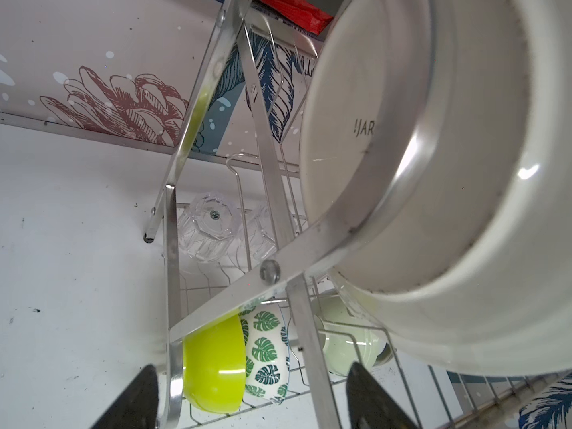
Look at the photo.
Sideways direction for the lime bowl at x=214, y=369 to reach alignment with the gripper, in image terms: right.
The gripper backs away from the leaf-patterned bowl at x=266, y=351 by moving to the left.
